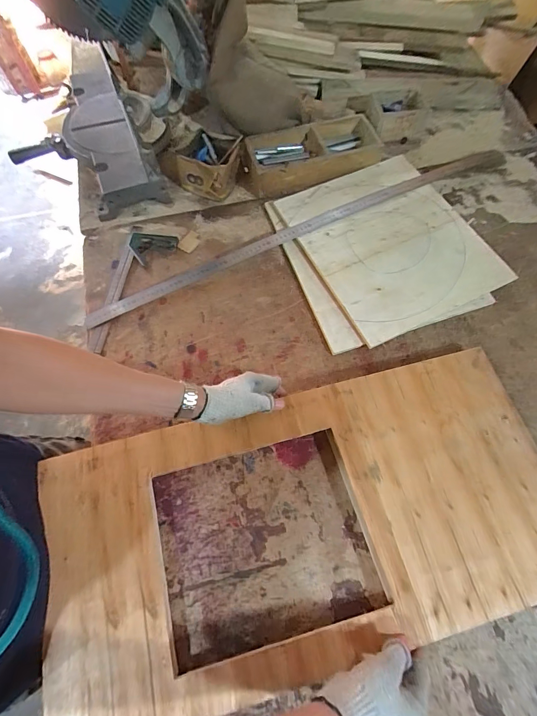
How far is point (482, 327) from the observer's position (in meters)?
0.628

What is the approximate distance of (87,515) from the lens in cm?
49.2

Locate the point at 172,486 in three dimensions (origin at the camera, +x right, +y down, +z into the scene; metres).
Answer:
(-0.149, 0.200, 0.537)

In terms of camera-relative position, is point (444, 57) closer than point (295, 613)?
No

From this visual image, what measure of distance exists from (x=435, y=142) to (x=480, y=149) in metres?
0.097

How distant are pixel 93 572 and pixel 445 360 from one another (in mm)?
611

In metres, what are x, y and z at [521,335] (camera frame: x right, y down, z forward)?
(0.456, -0.041, 0.621)

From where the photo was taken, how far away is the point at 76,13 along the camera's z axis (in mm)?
596

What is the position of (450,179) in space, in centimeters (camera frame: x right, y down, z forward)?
(39.0, -38.3, 74.0)

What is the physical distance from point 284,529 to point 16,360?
0.410 m

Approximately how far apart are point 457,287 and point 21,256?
1.794 metres

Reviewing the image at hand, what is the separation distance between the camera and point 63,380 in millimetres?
389

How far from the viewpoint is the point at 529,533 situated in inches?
18.64

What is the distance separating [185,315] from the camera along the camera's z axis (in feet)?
2.163

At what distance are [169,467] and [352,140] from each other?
77.8 centimetres

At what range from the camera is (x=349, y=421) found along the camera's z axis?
0.539m

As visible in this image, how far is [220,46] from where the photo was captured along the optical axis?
0.690 meters

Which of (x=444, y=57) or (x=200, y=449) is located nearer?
(x=200, y=449)

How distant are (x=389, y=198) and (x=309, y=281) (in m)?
0.260

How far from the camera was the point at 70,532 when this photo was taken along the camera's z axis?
48.5cm

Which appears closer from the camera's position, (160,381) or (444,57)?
(160,381)

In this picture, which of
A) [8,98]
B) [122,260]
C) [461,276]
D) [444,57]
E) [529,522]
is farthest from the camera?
[8,98]

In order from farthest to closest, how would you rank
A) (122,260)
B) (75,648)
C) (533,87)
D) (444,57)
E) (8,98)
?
(8,98), (533,87), (444,57), (122,260), (75,648)
